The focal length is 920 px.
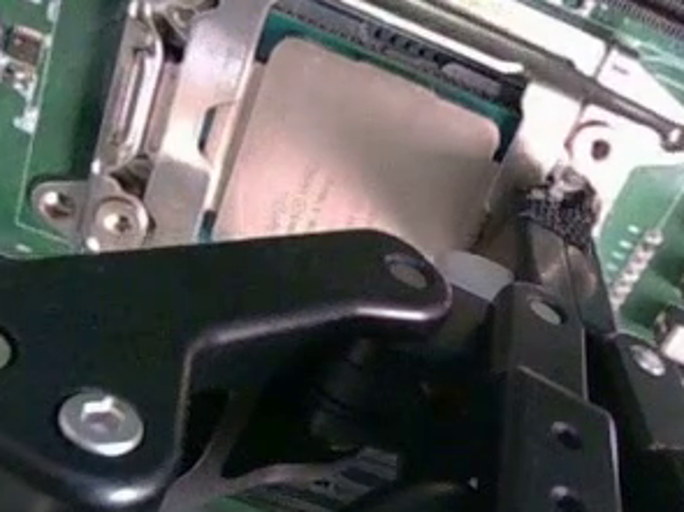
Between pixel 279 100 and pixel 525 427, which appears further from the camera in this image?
pixel 279 100

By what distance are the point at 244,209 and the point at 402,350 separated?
0.195 feet

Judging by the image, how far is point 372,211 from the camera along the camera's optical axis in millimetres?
156

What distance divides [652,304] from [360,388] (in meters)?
0.08

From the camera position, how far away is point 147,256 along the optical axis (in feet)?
0.32

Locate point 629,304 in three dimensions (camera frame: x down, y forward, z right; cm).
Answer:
(0.9, 16.7, 5.4)

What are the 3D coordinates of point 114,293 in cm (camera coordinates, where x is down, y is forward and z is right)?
(0.4, 8.9, -2.1)

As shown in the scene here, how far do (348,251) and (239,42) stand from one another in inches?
1.90

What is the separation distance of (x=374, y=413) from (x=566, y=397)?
0.02m

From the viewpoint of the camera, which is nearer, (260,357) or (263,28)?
(260,357)

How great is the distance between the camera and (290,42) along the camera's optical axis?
0.14m

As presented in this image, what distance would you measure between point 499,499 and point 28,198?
0.12m

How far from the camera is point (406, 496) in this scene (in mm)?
84

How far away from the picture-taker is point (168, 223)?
6.46 inches

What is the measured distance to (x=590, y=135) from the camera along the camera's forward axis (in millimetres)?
146

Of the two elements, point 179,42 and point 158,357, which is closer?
point 158,357

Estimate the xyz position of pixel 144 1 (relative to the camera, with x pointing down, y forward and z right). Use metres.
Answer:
(-0.039, 0.148, -0.030)

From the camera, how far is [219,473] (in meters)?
0.10

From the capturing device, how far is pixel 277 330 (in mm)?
95

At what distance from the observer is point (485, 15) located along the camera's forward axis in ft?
0.47

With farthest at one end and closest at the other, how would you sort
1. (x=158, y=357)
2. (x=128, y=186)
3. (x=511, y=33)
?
(x=128, y=186), (x=511, y=33), (x=158, y=357)

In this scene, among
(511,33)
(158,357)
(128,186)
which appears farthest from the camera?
(128,186)

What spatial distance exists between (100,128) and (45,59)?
1.4 cm
